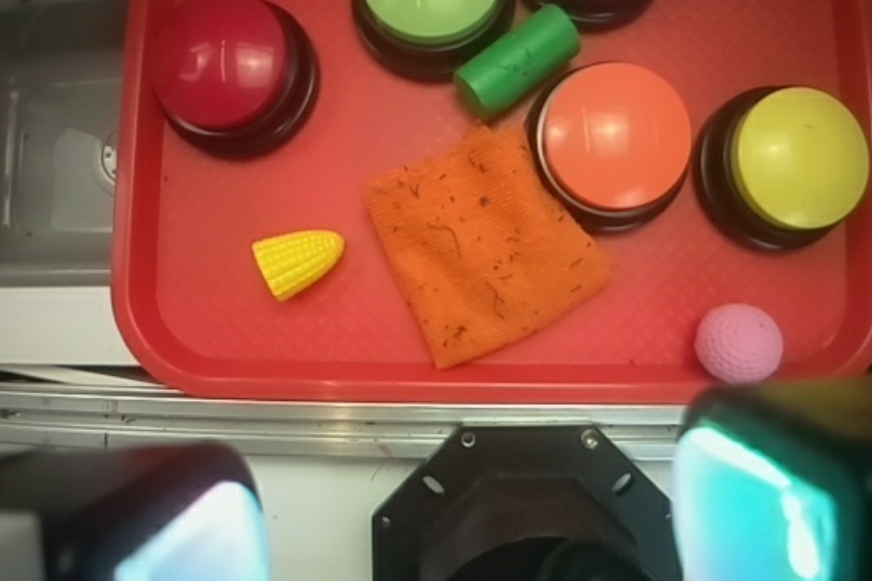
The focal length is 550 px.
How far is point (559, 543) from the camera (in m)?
0.20
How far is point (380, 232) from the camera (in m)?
0.27
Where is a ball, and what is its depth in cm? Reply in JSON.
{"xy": [739, 343], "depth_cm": 26.3}
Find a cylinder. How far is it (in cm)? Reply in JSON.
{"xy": [520, 59], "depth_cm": 26.6}
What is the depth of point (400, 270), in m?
0.27
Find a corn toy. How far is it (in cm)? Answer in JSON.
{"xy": [300, 262], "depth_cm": 26.2}
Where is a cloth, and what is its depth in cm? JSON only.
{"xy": [481, 242], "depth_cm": 26.3}
